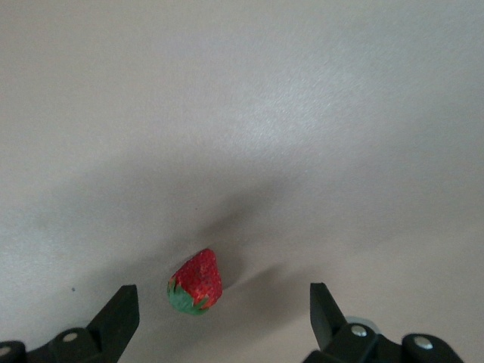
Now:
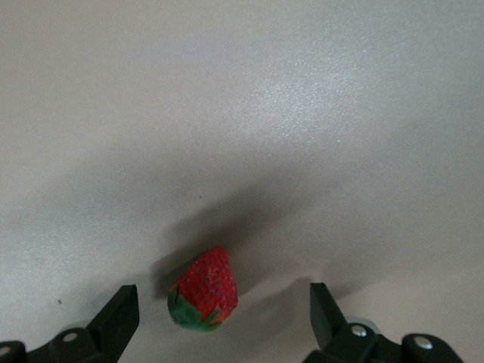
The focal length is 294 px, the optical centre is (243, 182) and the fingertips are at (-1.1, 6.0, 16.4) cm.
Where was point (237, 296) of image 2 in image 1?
[221, 288]
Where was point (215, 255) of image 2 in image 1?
[206, 256]
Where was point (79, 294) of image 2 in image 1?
[91, 283]
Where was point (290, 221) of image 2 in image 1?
[280, 220]
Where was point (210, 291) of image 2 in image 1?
[202, 283]
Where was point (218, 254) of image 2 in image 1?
[209, 255]
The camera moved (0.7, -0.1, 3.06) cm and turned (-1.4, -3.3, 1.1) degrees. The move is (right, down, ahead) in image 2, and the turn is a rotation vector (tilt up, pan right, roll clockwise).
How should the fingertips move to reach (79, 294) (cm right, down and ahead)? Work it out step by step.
Match in image 1: (91, 283)
Lens distortion: small
Without the rotation = (91, 283) rotated by (1.4, 3.3, -1.1) degrees = (115, 275)
Parallax in x = 115 - 79 = 36 px
Pixels from centre = 115 - 243 = -128 px
Depth = (focal length * move right - pixels from centre * move ahead) / parallax = (294 * 0.7 - (-128) * 3.06) / 36 = (205.8 - (-391.68)) / 36 = 597.48 / 36 = 16.6 cm
Right of the camera: about -9.4 cm
Down from the camera: about 6.4 cm
Offset = (right, down, depth) - fingertips = (-9.4, 6.4, 16.6) - (-1.1, 6.0, 16.4) = (-8.3, 0.4, 0.2) cm
Between the fingers? no
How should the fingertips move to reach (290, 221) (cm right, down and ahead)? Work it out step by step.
Match in image 1: (280, 220)
Lens distortion: small
Without the rotation = (280, 220) rotated by (1.4, 3.3, -1.1) degrees = (298, 212)
Parallax in y = 212 - 221 = -9 px, too small to triangulate
Depth by eye: about 15.1 cm
Right of the camera = (x - centre x) * depth / focal length = (290 - 243) * 15.1 / 294 = 2.4 cm
Down from the camera = (y - centre y) * depth / focal length = (221 - 182) * 15.1 / 294 = 2.0 cm
Offset = (right, down, depth) - fingertips = (2.4, 2.0, 15.1) - (-1.1, 6.0, 16.4) = (3.5, -4.0, -1.3) cm
Between the fingers? no
